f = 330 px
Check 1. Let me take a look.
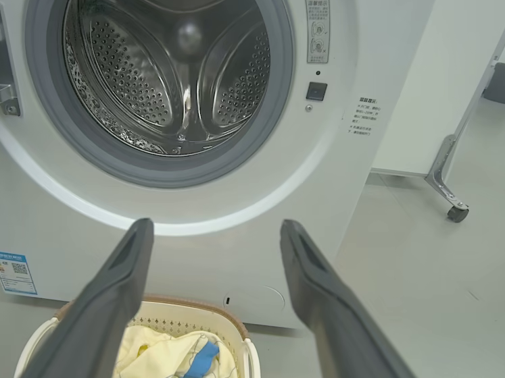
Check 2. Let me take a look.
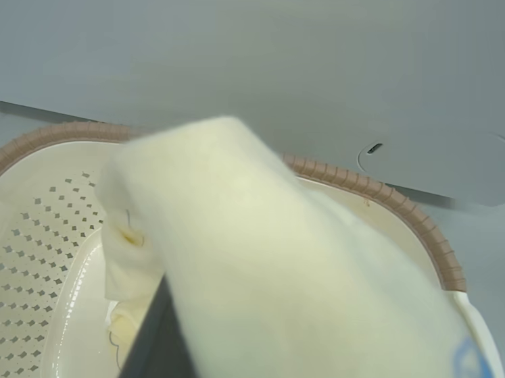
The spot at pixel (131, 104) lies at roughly 272 mm from the camera.
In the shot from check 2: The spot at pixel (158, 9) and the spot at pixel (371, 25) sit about 111 mm from each other.
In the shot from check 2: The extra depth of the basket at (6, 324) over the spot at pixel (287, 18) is 63 mm.
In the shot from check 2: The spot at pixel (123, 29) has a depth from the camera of 193 mm.
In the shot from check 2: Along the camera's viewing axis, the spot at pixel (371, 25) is 166 mm out.
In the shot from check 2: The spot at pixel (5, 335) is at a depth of 231 mm.
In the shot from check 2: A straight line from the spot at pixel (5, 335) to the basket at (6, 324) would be 8 mm long.
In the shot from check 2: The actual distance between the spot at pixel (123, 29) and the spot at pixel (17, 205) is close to 139 mm.
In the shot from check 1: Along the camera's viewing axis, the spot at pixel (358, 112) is 418 mm out.
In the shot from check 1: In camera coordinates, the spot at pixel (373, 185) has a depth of 1287 mm.
